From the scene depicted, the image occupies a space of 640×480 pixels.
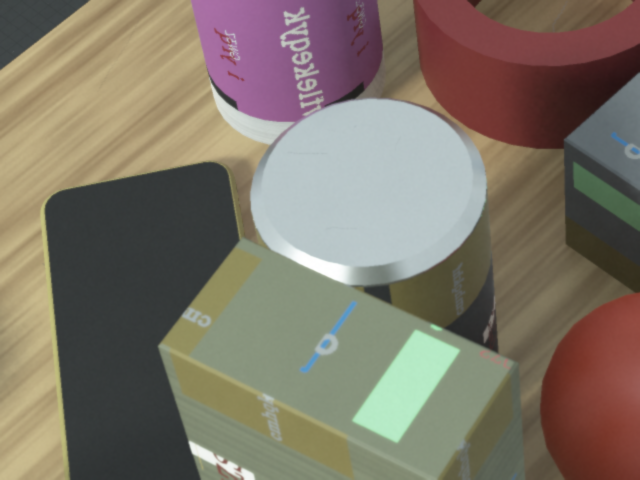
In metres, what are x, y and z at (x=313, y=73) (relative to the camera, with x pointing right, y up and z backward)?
(-0.002, 0.062, -0.728)

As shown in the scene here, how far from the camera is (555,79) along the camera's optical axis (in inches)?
28.06

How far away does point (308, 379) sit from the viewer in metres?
0.481

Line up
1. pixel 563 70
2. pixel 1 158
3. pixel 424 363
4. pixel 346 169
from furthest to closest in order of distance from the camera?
pixel 1 158
pixel 563 70
pixel 346 169
pixel 424 363

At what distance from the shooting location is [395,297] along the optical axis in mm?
594

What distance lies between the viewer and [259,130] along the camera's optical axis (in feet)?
2.485

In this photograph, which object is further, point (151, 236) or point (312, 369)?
point (151, 236)

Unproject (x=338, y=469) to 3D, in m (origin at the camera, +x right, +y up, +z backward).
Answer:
(0.005, -0.057, -0.487)

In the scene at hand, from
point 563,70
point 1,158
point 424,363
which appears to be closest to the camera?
point 424,363

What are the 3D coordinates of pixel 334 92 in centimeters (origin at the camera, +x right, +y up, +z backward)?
(0.5, 5.6, -74.1)

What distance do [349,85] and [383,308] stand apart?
26.3cm

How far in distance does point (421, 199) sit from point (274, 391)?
0.136 meters

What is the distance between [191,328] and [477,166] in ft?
0.479

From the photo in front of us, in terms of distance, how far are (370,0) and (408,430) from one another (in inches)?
11.53

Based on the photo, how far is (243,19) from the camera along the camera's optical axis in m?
0.705

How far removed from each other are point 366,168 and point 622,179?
0.326 feet

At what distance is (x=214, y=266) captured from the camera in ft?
2.362

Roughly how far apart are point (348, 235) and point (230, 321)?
0.107 metres

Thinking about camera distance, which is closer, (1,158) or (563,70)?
(563,70)

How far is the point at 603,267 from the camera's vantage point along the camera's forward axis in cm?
70.7

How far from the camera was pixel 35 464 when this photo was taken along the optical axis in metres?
0.688

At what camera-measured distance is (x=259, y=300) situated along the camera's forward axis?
49.7 centimetres
